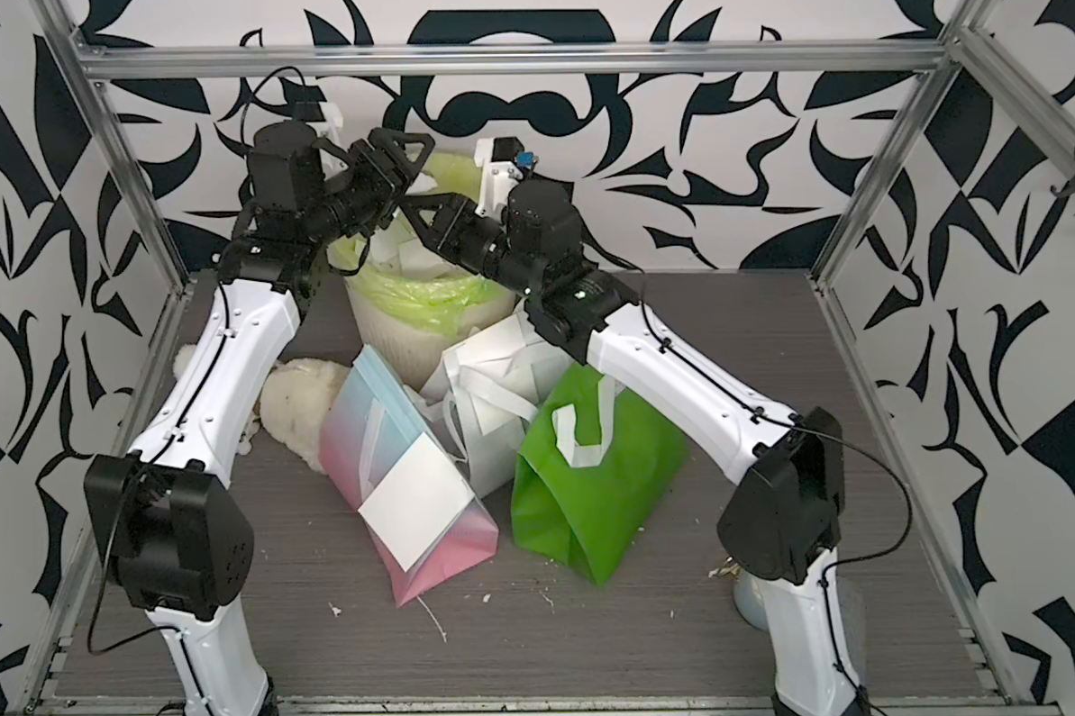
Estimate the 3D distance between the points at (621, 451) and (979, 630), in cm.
54.0
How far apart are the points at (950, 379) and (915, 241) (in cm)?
22.6
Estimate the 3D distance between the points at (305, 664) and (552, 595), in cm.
31.5
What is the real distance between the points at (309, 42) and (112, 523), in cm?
72.6
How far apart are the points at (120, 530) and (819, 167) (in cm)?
112.2
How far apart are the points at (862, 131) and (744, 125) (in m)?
0.193
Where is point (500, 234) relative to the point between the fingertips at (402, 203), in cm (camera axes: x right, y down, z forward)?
10.8, 4.8, -7.6
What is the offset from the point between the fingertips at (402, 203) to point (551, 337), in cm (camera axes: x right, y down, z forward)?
15.5, 15.4, -12.7
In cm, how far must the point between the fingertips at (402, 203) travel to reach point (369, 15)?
33.2
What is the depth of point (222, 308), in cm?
56.7
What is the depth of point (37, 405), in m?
0.892
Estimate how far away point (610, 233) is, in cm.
123.3
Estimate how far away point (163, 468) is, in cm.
47.8
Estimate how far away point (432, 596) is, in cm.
86.0
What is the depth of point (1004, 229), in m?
0.876
